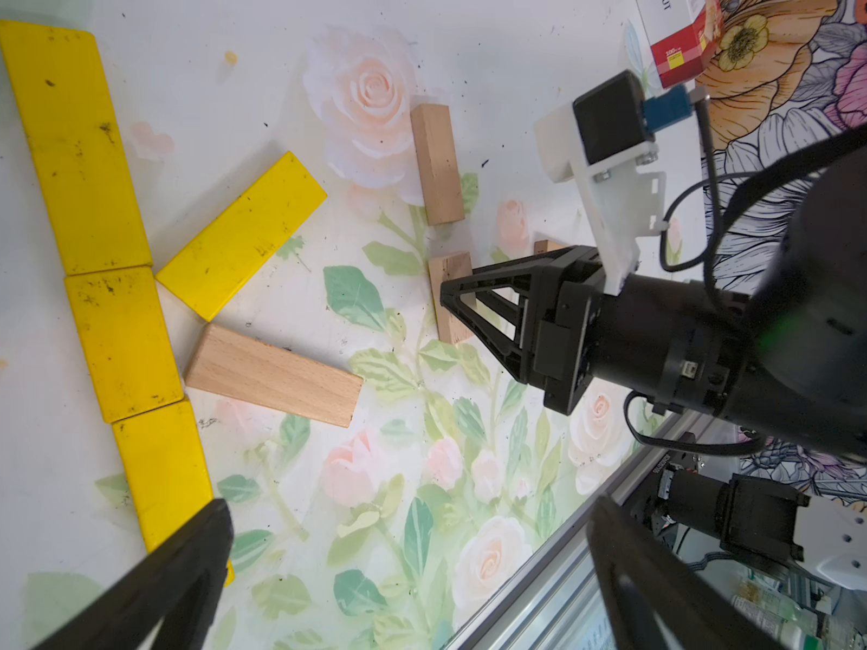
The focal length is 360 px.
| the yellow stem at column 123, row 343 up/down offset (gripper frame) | 7 millimeters up |
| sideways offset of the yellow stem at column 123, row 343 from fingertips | 125 millimeters to the left |
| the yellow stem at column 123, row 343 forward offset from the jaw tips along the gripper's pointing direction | 72 millimeters |
